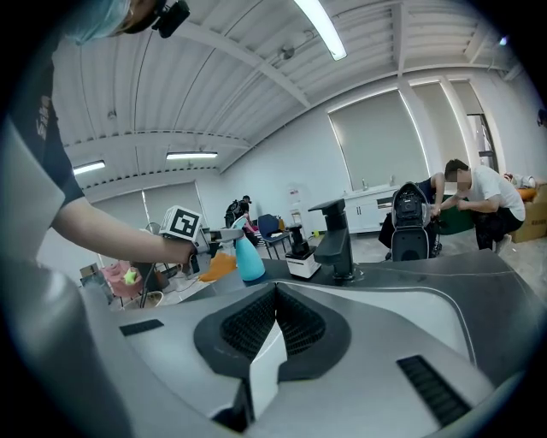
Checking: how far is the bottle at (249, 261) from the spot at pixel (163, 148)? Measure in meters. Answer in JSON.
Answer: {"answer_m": 3.53}
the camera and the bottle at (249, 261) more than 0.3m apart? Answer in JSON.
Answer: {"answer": true}
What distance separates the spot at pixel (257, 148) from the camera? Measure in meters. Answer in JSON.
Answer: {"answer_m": 3.43}
